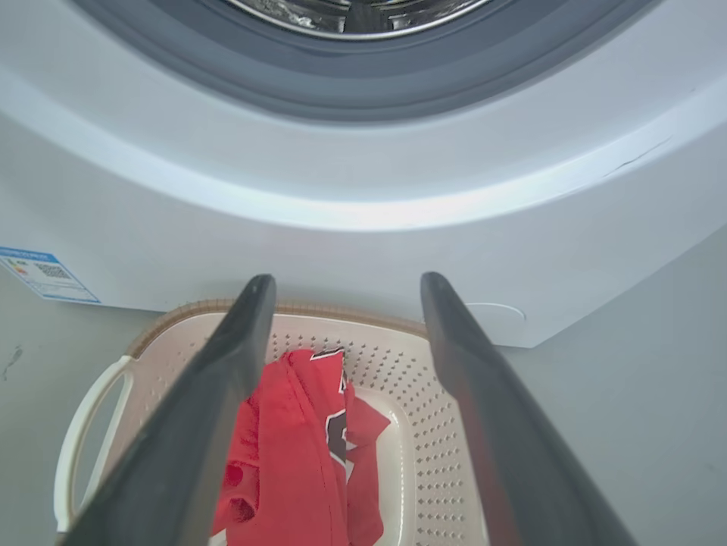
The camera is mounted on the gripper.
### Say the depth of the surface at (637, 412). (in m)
0.489 m

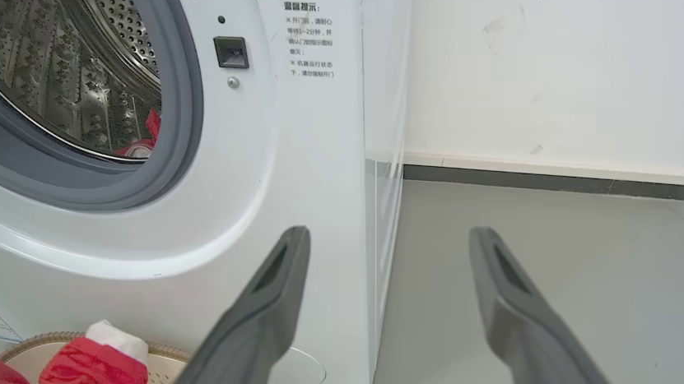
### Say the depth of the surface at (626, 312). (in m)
0.641 m

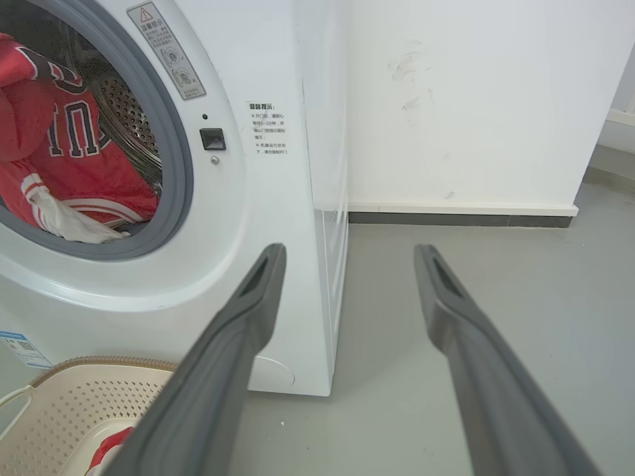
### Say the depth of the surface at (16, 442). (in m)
0.470 m

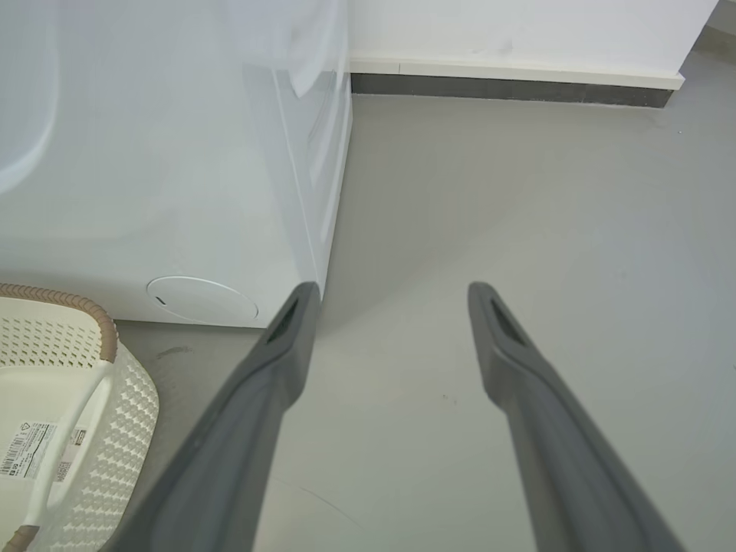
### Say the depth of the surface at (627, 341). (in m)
0.470 m

